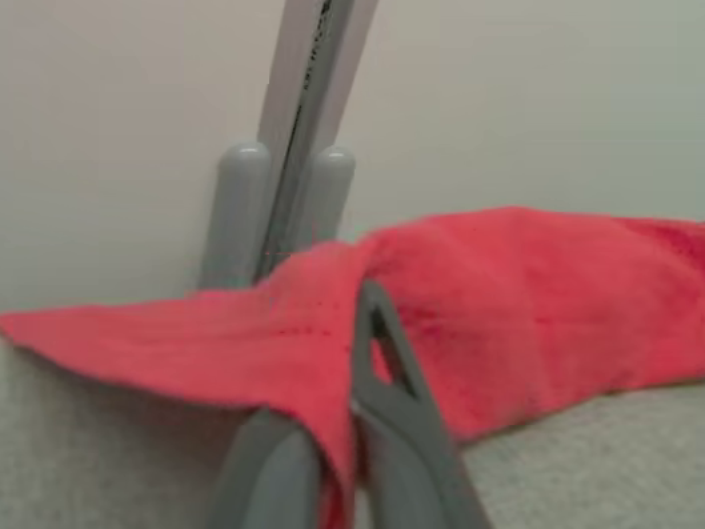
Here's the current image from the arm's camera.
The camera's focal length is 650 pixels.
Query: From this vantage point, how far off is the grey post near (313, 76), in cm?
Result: 48.1 centimetres
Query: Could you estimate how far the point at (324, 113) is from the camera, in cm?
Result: 49.5 centimetres
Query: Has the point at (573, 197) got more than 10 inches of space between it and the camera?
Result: yes
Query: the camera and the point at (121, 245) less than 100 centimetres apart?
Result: yes
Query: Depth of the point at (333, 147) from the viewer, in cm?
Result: 52.4 centimetres
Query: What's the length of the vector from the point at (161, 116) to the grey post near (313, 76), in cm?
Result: 11.5 centimetres
